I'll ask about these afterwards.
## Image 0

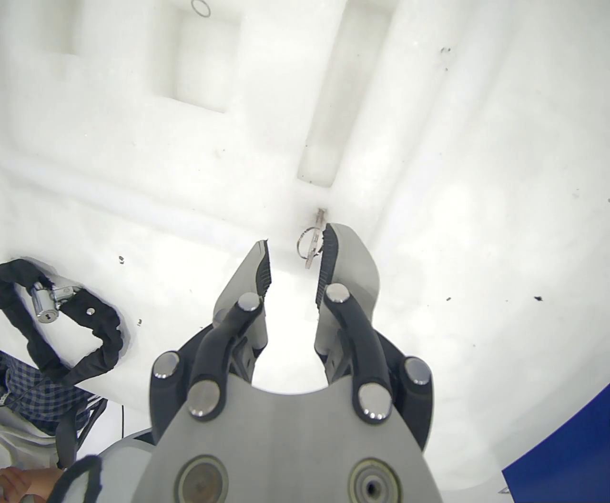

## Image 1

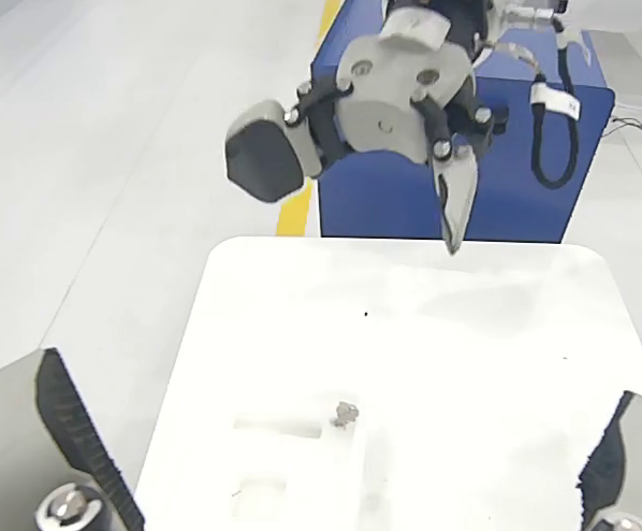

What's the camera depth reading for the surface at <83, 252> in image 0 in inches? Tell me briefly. Roughly 8.8 inches.
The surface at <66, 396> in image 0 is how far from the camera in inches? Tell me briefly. Close to 20.3 inches.
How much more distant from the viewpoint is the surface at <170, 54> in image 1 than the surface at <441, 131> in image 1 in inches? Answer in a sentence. Depth difference is 103.7 inches.
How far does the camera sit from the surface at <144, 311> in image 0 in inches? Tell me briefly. Roughly 9.7 inches from the viewpoint.
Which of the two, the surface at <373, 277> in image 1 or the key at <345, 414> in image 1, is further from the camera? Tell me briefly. The surface at <373, 277> in image 1.
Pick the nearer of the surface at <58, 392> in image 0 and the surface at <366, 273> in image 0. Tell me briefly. the surface at <366, 273> in image 0
